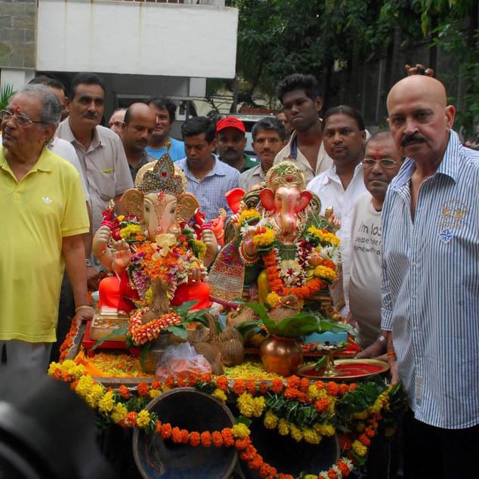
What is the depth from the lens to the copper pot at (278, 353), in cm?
342.0
